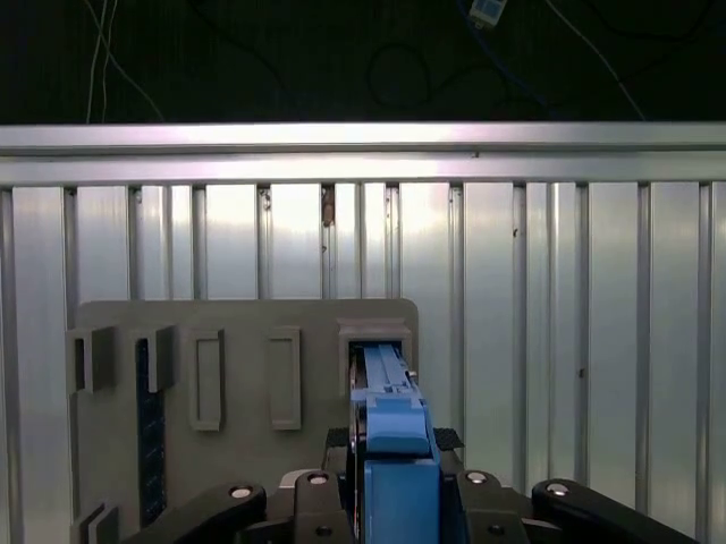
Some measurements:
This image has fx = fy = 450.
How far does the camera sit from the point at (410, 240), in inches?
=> I'd estimate 11.1 in.
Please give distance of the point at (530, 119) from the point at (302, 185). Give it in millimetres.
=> 1006 mm or so.
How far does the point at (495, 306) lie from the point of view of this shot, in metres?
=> It's roughly 0.284 m from the lens.
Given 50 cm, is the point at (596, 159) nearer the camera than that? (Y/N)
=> Y
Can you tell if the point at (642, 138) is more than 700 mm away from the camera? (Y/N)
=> N
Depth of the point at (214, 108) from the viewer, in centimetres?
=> About 109.4 cm.
